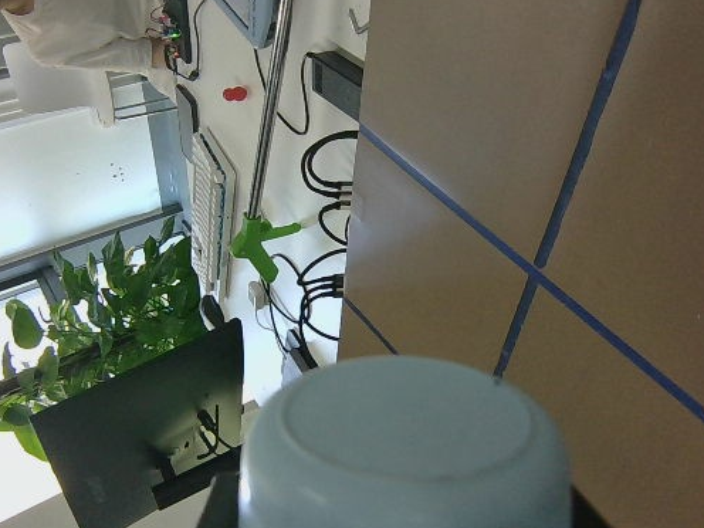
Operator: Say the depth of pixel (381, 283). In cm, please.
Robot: That's 72.6 centimeters.
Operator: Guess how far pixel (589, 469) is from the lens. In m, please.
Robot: Estimated at 0.545 meters.
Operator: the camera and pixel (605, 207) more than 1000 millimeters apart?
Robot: nope
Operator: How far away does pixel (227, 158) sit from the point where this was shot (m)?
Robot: 1.173 meters from the camera.
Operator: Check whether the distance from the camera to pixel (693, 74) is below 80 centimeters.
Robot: yep
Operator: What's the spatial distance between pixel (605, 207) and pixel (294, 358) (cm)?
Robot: I'd say 81.8 centimeters.
